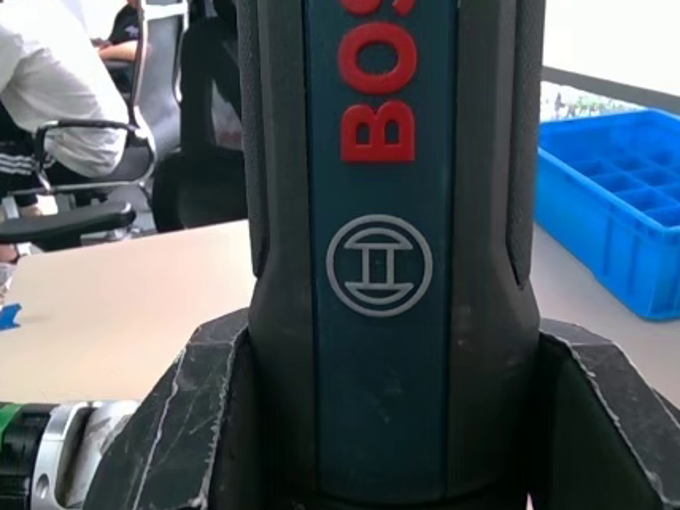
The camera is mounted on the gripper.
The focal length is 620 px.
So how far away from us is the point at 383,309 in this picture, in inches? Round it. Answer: about 3 inches
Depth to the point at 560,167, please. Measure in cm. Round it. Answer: about 60 centimetres
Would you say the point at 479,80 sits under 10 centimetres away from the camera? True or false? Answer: true
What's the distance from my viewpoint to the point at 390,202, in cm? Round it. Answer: about 7 centimetres
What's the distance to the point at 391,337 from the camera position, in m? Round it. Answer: about 0.07 metres
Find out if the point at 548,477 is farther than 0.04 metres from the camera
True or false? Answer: true
